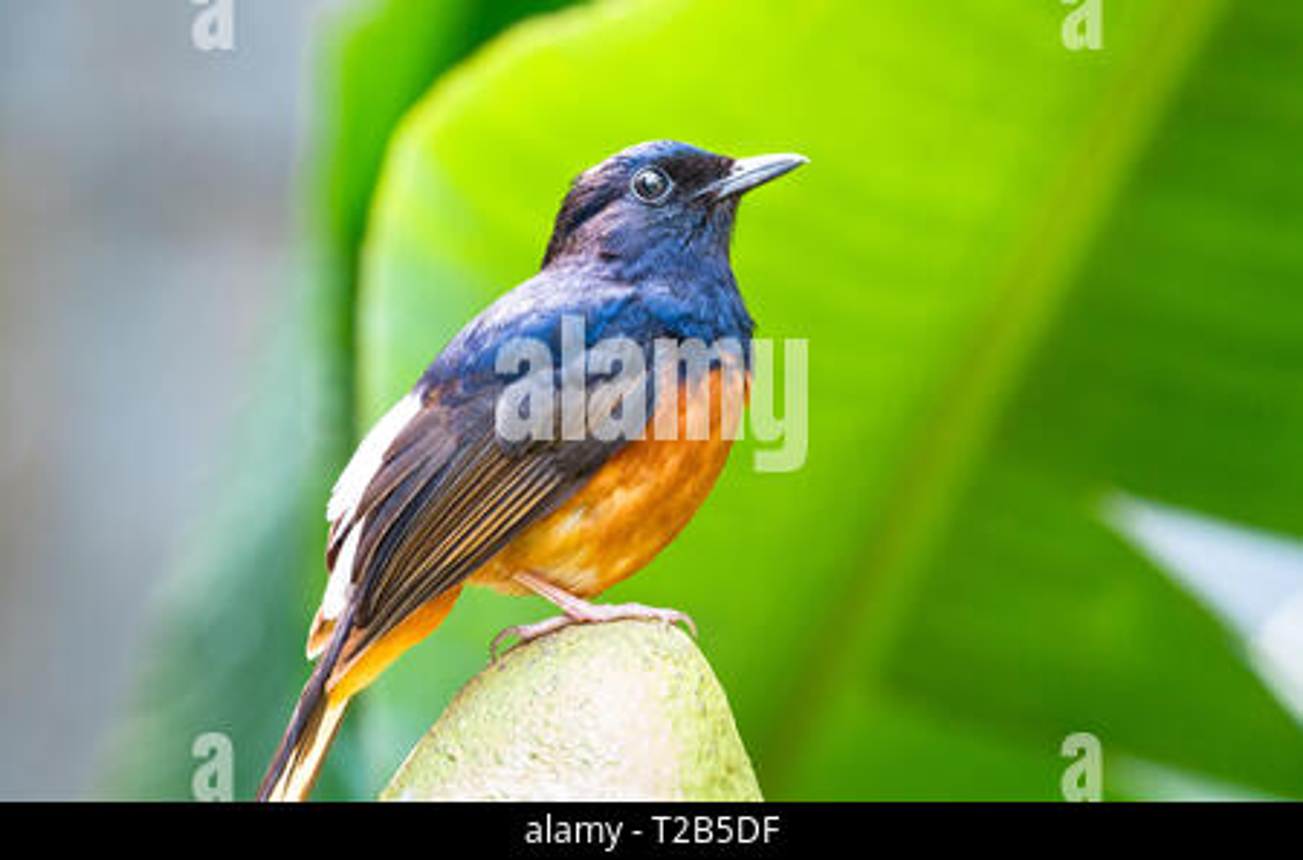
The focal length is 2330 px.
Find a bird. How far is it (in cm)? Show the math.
Position in the image: (542, 482)
Opposite edges: (259, 794), (762, 157)
Span in the image = √((762 - 259)² + (794 - 157)²) = 812 px
Real span ≈ 16.5 cm
Distance = focal length × real span / span in the image = 2330 × 16.5 / 812 = 47.3 cm
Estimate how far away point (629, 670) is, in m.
0.45
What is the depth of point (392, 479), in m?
0.47
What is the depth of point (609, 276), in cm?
48.3
